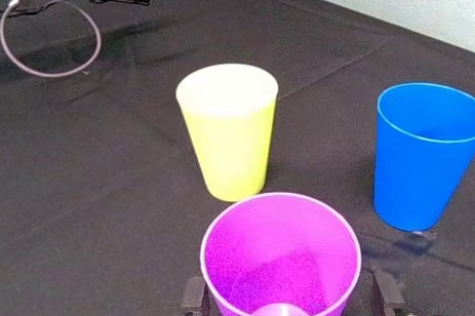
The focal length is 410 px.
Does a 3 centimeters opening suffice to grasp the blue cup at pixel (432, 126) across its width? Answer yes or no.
no
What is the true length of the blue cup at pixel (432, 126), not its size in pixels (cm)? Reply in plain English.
Tip to tip, the blue cup at pixel (432, 126) measures about 9.3 centimeters.
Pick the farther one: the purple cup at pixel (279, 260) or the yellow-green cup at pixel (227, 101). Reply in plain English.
Between the purple cup at pixel (279, 260) and the yellow-green cup at pixel (227, 101), the more distant from the lens is the yellow-green cup.
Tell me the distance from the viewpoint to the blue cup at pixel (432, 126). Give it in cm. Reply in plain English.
The camera is separated from the blue cup at pixel (432, 126) by 27.0 centimeters.
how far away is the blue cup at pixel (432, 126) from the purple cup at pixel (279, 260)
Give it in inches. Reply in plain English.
The distance of the purple cup at pixel (279, 260) from the blue cup at pixel (432, 126) is about 5.6 inches.
